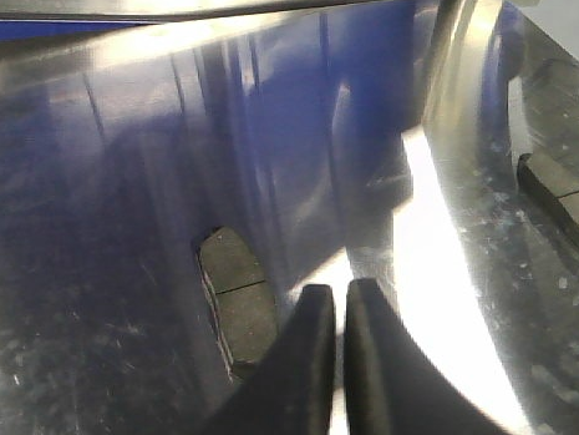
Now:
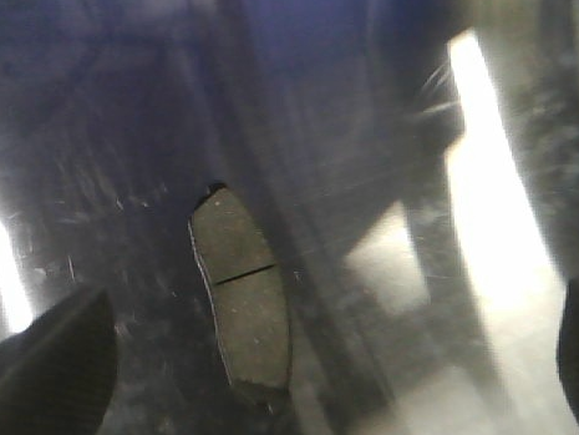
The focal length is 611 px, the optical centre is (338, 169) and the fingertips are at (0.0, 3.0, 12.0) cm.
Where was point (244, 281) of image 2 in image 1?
[241, 291]
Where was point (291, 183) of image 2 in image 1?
[277, 228]
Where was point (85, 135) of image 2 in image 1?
[114, 193]
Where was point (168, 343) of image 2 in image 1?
[178, 339]
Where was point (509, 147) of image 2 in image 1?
[447, 207]
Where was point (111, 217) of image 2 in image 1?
[133, 249]
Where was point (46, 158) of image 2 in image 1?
[82, 210]
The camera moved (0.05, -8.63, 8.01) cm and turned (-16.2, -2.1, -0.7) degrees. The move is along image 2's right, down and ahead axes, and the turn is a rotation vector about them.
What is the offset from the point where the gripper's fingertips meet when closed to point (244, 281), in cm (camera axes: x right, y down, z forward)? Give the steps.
Same point in image 1: (241, 291)
Lens distortion: small
With the camera's turn undone = (241, 291) rotated by (16.2, 2.1, 0.7) degrees = (265, 115)
Disparity in y = 115 - 281 = -166 px
Pixels from centre = 115 - 169 = -54 px
Depth = (focal length * move down - pixels from centre * move ahead) / disparity = (611 * (-8.63) - (-54) * 8.01) / (-166) = (-5272.93 - (-432.54)) / (-166) = -4840.39 / (-166) = 29.2 cm
Right of the camera = (x - centre x) * depth / focal length = (244 - 338) * 29.2 / 611 = -4.5 cm
Down from the camera = (y - centre y) * depth / focal length = (281 - 169) * 29.2 / 611 = 5.4 cm
Offset = (right, down, depth) - fingertips = (-4.5, 5.4, 29.2) - (0.0, 3.0, 12.0) = (-4.5, 2.4, 17.2) cm
Would the fingertips close on that exact spot? no
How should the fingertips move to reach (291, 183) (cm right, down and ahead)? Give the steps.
Same point in image 1: (277, 228)
Lens distortion: small
With the camera's turn undone = (277, 228) rotated by (16.2, 2.1, 0.7) degrees = (299, 53)
Disparity in y = 53 - 183 = -130 px
Pixels from centre = 53 - 169 = -116 px
Depth = (focal length * move down - pixels from centre * move ahead) / disparity = (611 * (-8.63) - (-116) * 8.01) / (-130) = (-5272.93 - (-929.16)) / (-130) = -4343.77 / (-130) = 33.4 cm
Right of the camera = (x - centre x) * depth / focal length = (291 - 338) * 33.4 / 611 = -2.6 cm
Down from the camera = (y - centre y) * depth / focal length = (183 - 169) * 33.4 / 611 = 0.8 cm
Offset = (right, down, depth) - fingertips = (-2.6, 0.8, 33.4) - (0.0, 3.0, 12.0) = (-2.6, -2.2, 21.4) cm
Would the fingertips close on that exact spot? no
